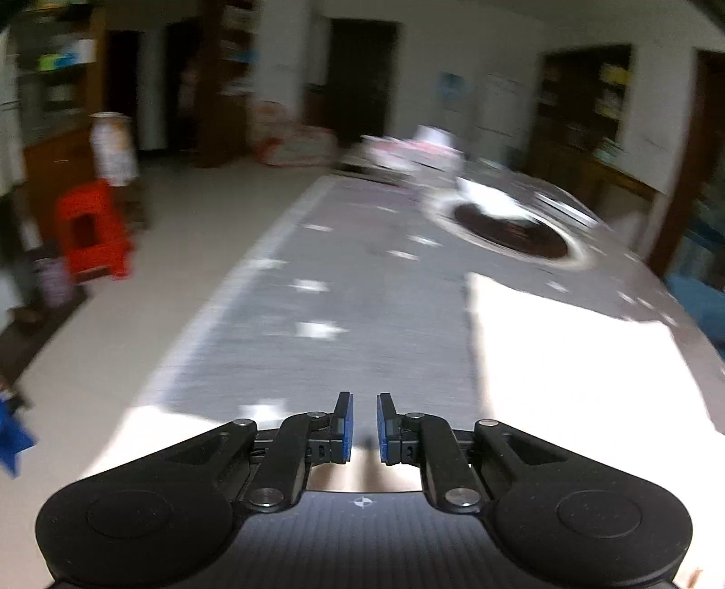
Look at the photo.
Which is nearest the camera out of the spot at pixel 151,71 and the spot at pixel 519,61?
The spot at pixel 151,71 is closer.
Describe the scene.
A gripper with two black jaws faces a long table with a grey, star-patterned cover in an indoor room. White cloth or sheet-like material lies on the near part of the table, and papers and other items sit at the far end. Doorways, shelves and white walls are blurred in the background.
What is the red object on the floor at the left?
A plastic stool
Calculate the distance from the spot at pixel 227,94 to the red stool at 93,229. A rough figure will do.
That's roughly 2.6 m.
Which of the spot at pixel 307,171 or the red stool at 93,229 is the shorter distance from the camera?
Should be the red stool at 93,229.
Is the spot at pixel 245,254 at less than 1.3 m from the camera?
Nope.
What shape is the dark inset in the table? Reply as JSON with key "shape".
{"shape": "round"}
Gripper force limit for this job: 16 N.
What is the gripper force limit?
16 N
